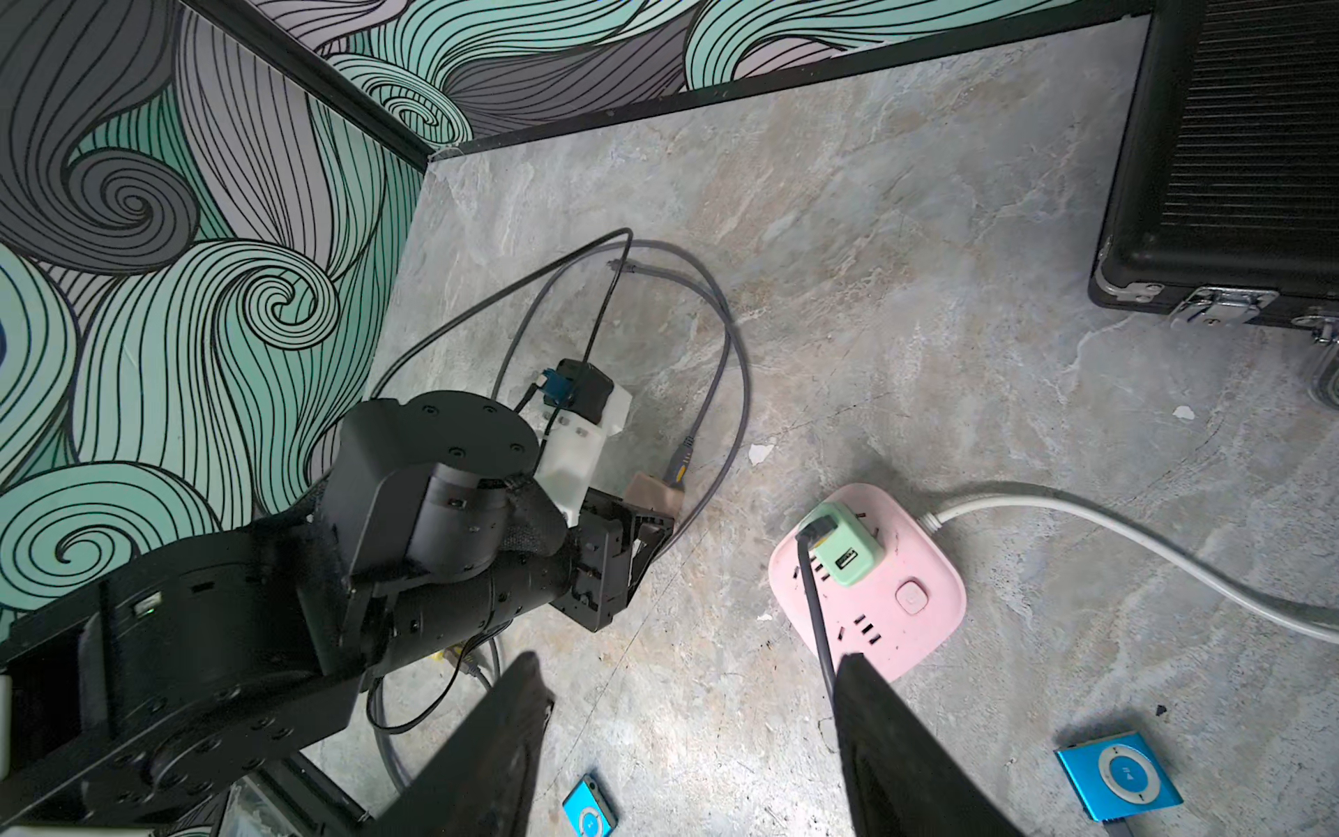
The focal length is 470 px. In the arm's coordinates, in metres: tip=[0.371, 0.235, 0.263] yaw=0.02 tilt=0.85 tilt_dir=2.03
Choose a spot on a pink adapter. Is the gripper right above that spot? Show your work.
Pink adapter: pixel (890, 617)
Where the gripper would land: (843, 601)
Gap right in the picture ≈ 0.026 m
Gap up in the picture ≈ -0.008 m
Picture right, in the arm's axes = (cos(yaw), sin(yaw)) = (cos(0.02), sin(0.02)) = (1.000, 0.020)
Picture up, in the arm's axes = (-sin(yaw), cos(yaw)) = (-0.020, 1.000)
Move = gap right * picture right + gap up * picture up = 0.026 * (1.000, 0.020) + (-0.008) * (-0.020, 1.000) = (0.026, -0.007) m
New position = tip + move = (0.371, 0.235) + (0.026, -0.007) = (0.397, 0.228) m
Length of the move = sqrt(0.026^2 + (-0.007)^2) = 0.027 m
Lined up (within 0.02 m)? 0.027 >= 0.02, so no
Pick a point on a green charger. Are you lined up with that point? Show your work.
Green charger: pixel (848, 553)
Where the gripper would land: (843, 601)
Gap right in the picture ≈ 0.012 m
Gap up in the picture ≈ 0.026 m
Picture right, in the arm's axes = (cos(yaw), sin(yaw)) = (cos(0.02), sin(0.02)) = (1.000, 0.020)
Picture up, in the arm's axes = (-sin(yaw), cos(yaw)) = (-0.020, 1.000)
Move = gap right * picture right + gap up * picture up = 0.012 * (1.000, 0.020) + 0.026 * (-0.020, 1.000) = (0.011, 0.026) m
New position = tip + move = (0.371, 0.235) + (0.011, 0.026) = (0.382, 0.261) m
Length of the move = sqrt(0.011^2 + 0.026^2) = 0.028 m
Lined up (within 0.02 m)? 0.028 >= 0.02, so no
